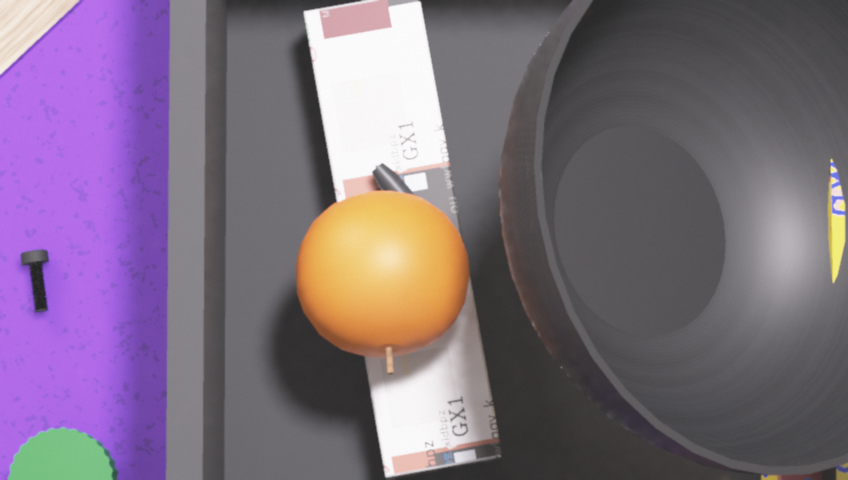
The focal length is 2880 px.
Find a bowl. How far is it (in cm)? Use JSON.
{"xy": [689, 222], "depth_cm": 108.5}
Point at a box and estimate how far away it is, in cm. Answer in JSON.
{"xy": [408, 137], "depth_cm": 114.3}
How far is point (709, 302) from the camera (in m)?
1.084
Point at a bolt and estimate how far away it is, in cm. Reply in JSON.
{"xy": [37, 276], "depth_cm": 117.1}
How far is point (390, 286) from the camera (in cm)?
107.1
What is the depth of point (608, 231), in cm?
106.4
